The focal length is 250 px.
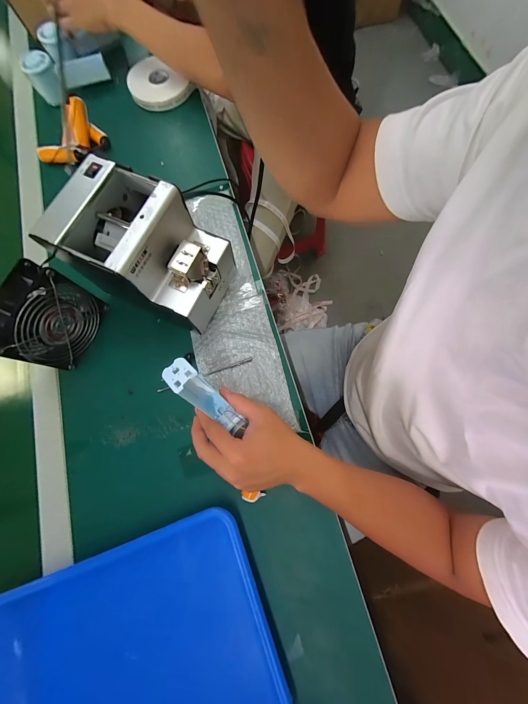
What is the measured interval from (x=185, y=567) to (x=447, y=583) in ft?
1.442

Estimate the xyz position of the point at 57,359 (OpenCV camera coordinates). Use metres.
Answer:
(-0.293, 0.011, 0.354)

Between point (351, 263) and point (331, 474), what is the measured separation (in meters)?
1.190

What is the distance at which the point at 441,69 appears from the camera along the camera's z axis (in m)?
1.425

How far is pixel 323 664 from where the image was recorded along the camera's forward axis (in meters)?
0.294

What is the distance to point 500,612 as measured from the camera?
22.3 centimetres

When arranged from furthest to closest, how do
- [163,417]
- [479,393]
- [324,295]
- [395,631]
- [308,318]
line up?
1. [324,295]
2. [308,318]
3. [395,631]
4. [163,417]
5. [479,393]

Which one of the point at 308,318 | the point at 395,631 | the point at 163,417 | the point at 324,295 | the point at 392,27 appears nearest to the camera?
the point at 163,417

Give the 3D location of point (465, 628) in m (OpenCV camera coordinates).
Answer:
(0.358, 0.491, 0.441)

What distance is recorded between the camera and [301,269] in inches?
50.12

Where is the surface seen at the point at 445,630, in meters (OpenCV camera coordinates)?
(0.317, 0.487, 0.434)

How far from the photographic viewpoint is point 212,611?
0.410 meters

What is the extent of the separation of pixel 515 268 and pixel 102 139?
0.684 m

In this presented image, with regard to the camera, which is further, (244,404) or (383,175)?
(244,404)

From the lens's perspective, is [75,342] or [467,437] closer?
[467,437]

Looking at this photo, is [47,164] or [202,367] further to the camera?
[47,164]

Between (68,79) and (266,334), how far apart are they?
667mm

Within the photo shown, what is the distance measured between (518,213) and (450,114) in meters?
0.094

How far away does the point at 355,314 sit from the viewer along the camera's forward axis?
1395 millimetres

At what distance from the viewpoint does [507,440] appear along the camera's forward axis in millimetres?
198

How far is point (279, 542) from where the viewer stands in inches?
12.99

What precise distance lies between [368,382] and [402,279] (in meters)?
1.121

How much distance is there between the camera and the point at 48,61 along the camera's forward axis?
0.476 metres
